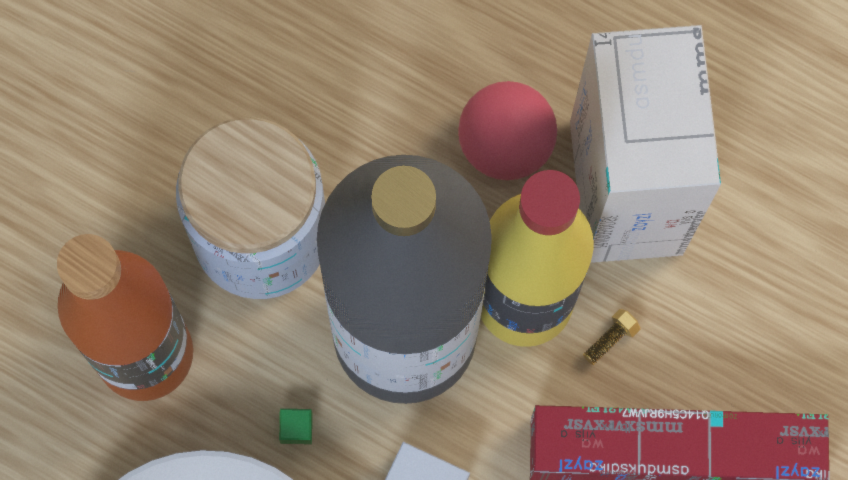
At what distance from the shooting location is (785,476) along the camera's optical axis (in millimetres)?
1190

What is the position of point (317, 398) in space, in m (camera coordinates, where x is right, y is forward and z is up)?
(-0.065, 1.247, -0.096)

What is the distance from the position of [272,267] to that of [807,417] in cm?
32.4

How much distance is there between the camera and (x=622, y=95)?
112.6cm

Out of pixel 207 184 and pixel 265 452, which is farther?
pixel 265 452

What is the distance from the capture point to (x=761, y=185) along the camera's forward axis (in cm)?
128.2

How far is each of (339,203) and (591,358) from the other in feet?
0.921

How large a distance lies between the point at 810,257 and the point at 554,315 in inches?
7.49

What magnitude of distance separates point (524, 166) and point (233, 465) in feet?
0.819

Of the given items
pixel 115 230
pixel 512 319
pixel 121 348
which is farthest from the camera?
pixel 115 230

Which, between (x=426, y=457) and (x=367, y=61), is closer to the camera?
(x=426, y=457)

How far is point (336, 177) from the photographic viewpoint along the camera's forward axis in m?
1.282

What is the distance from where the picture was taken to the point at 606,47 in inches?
44.59

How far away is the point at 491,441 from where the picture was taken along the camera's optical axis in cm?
124.1

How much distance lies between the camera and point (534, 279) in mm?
1108

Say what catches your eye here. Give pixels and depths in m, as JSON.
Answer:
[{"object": "cube", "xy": [295, 426], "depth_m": 1.224}, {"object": "bottle", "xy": [536, 261], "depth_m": 1.094}]

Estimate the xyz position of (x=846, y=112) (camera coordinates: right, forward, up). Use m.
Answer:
(0.266, 1.295, 0.080)

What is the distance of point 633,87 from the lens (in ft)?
3.697
